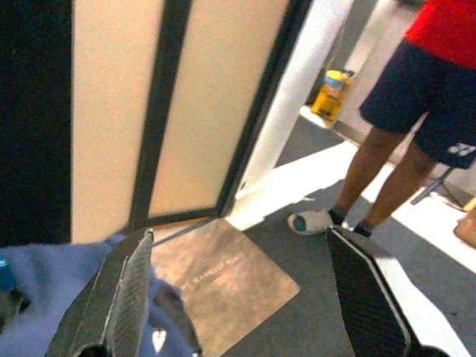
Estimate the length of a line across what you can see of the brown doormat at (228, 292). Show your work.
Actual size ≈ 35.4 cm
Edges: (183, 234), (256, 327)
Apparent size = sqrt((256 - 183)^2 + (327 - 234)^2) = 118 px
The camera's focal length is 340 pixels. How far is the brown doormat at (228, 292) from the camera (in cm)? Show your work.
Distance from the camera = focal length * actual size / apparent size = 340 * 35.4 / 118 = 102.0 cm
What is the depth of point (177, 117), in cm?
84.4
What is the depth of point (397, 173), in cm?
109.6
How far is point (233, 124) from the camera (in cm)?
96.4
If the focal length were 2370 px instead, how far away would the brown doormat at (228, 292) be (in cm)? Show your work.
Distance from the camera = focal length * actual size / apparent size = 2370 * 35.4 / 118 = 711.0 cm
